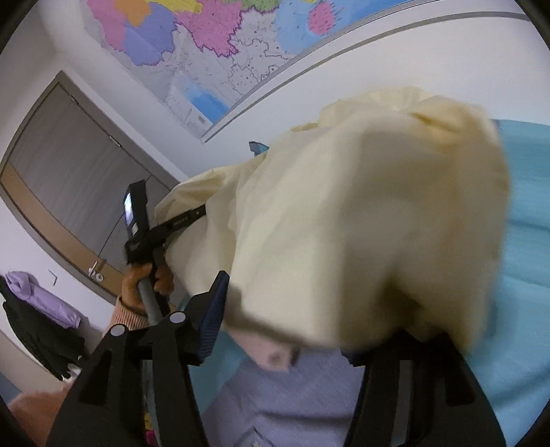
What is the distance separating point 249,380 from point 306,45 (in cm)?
36.7

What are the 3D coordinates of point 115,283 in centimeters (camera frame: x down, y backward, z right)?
(39.1, -108.5, -104.1)

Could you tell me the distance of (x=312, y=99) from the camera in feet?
0.867

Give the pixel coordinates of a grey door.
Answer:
(65, 179)

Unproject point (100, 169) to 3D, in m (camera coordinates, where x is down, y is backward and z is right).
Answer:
(-0.338, -0.985, -1.086)

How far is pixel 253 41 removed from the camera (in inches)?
7.91

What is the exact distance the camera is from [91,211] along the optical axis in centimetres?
99.6

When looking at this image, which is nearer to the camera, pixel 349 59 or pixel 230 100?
pixel 349 59

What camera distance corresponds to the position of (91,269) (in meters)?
0.985

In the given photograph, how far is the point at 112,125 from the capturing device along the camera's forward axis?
3.148ft

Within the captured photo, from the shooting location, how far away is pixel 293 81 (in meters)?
0.246

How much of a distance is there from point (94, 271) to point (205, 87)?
134.3 cm

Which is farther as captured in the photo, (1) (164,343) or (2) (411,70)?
(2) (411,70)

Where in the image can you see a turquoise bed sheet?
(529, 242)

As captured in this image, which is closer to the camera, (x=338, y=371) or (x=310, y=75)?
(x=338, y=371)

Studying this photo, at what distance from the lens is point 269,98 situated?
30.2 centimetres

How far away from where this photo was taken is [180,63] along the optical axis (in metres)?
0.292

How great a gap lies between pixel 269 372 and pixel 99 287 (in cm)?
145.5

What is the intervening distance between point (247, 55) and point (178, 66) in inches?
7.08

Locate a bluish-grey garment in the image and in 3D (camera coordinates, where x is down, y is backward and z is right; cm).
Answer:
(292, 399), at (15.1, -13.9, 1.5)
